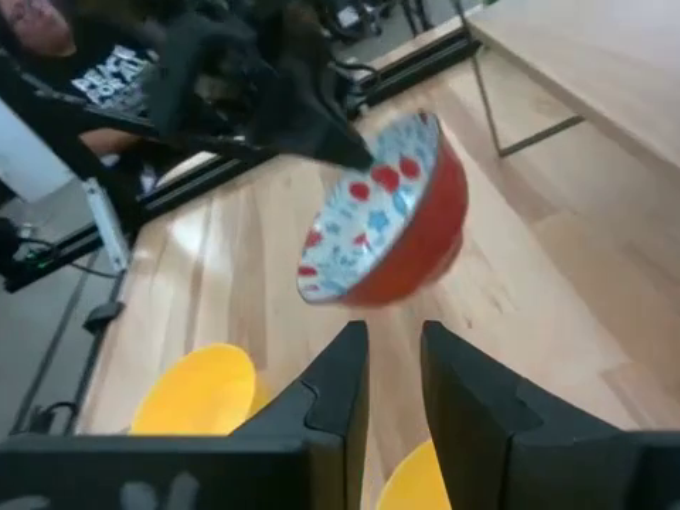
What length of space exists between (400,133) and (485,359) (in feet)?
0.68

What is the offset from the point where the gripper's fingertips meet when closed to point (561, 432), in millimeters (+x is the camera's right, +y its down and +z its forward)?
(16, 3, -51)

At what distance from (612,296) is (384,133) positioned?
7.96 inches

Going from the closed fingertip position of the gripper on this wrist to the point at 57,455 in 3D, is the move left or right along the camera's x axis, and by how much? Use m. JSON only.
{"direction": "left", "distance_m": 0.035}

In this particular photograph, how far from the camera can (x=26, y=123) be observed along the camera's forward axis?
644 millimetres

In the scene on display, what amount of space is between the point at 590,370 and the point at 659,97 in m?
0.17

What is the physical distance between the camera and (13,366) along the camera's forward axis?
2.46m

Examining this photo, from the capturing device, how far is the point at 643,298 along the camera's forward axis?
1.021 feet

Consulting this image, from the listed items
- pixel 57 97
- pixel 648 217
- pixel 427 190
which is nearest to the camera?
pixel 427 190

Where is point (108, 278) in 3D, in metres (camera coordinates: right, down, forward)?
(-0.346, 0.035, 0.689)

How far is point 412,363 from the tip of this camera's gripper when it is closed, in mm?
261

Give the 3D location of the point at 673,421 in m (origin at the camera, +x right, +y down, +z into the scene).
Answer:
(0.190, 0.095, 0.254)

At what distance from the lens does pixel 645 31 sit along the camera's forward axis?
26.3 cm

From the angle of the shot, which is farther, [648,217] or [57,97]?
[57,97]

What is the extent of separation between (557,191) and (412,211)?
0.28 m

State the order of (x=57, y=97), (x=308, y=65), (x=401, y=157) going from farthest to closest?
(x=57, y=97)
(x=308, y=65)
(x=401, y=157)

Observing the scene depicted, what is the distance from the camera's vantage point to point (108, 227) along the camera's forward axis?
27.66 inches

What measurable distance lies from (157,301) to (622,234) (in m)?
0.52

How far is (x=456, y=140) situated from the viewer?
539 millimetres

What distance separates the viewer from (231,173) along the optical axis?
2.425ft

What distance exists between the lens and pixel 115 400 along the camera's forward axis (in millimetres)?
490

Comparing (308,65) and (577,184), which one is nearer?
(308,65)

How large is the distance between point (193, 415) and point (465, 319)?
23.5 centimetres

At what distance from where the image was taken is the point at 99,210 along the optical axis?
27.81 inches

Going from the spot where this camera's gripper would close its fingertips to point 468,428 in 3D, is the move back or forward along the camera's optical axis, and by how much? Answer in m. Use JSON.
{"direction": "back", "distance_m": 0.036}

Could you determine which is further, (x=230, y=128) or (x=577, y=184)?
(x=577, y=184)

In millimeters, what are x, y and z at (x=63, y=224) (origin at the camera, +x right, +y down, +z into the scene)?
(-1985, -219, 3307)
